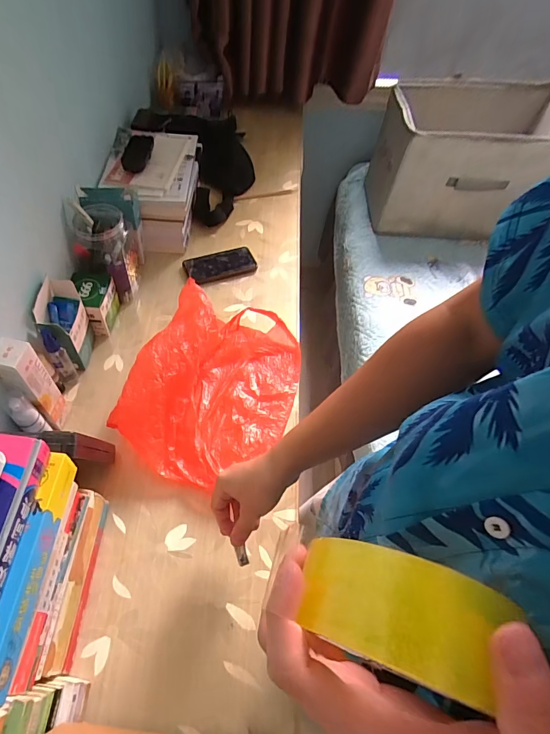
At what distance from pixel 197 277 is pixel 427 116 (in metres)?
0.765

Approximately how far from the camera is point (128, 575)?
476 mm

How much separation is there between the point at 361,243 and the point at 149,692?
4.127 feet

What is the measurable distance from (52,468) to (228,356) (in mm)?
414

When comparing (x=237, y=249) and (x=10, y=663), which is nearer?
(x=10, y=663)

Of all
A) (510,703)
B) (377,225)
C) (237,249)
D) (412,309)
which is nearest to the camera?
(510,703)

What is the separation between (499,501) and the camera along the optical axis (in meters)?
0.217

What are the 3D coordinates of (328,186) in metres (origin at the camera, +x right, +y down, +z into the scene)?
(0.166, -0.651, 1.599)

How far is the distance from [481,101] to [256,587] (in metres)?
1.324

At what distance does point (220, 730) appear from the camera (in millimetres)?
400

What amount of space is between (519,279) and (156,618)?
0.528 metres

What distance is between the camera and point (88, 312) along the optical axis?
67.1 cm

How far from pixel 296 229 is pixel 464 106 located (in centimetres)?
62.0

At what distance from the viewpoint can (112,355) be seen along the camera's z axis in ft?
2.299

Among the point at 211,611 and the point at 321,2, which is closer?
the point at 211,611

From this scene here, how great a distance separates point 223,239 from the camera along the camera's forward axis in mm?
939

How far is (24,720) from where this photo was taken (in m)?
0.288

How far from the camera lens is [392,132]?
4.151ft

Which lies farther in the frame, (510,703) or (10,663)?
(10,663)

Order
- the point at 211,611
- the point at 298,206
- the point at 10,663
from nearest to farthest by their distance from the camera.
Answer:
the point at 10,663 < the point at 211,611 < the point at 298,206

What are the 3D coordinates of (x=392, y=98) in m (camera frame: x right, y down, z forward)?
(0.291, -0.711, 1.229)

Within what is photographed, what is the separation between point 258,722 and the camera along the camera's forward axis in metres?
0.409

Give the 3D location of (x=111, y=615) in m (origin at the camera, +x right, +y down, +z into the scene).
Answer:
(-0.219, 0.332, 0.449)
